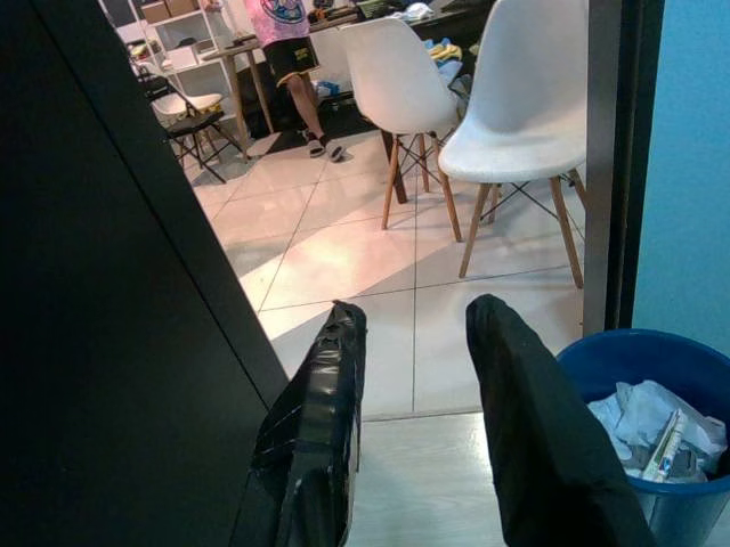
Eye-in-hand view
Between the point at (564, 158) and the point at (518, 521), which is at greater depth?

The point at (564, 158).

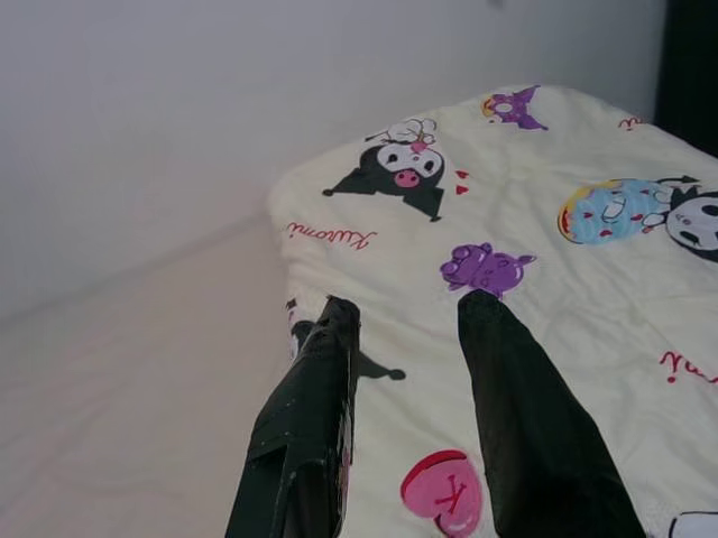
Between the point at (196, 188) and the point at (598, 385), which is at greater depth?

The point at (196, 188).

